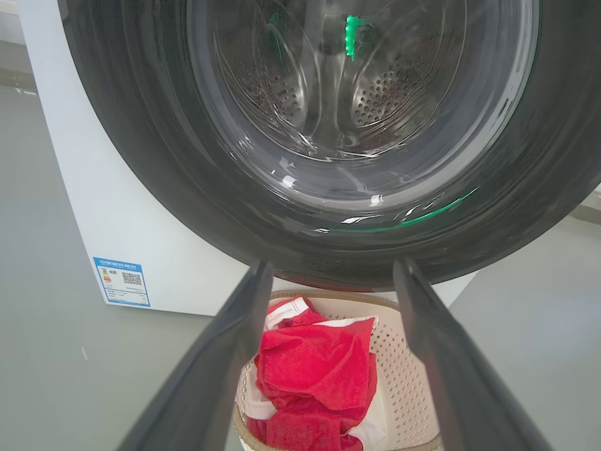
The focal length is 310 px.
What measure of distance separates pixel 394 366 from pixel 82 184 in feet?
1.867

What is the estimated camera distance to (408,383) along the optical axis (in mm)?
505

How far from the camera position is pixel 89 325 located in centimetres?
51.5

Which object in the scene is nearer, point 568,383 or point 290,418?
point 290,418

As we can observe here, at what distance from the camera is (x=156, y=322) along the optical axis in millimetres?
550

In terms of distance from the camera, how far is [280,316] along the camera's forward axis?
0.482 m

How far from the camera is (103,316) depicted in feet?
1.754

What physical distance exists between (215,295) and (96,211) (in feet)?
0.718

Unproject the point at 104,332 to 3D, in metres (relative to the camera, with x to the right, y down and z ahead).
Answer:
(-0.319, 0.177, 0.513)

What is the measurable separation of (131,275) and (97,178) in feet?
0.579

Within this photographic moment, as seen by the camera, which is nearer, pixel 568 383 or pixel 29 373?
pixel 29 373

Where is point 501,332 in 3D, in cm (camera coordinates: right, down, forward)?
(58.0, 31.0, 79.7)

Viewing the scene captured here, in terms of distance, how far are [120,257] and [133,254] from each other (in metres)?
0.022

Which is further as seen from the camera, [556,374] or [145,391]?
[556,374]

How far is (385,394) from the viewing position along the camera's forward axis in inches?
21.17

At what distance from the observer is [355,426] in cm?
41.3

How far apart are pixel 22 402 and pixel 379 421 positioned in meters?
0.533

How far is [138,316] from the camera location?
550 mm

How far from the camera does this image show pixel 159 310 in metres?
0.569

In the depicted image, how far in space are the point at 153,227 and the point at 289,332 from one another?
0.822 ft

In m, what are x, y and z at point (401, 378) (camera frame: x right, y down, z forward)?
(0.184, 0.280, 0.522)
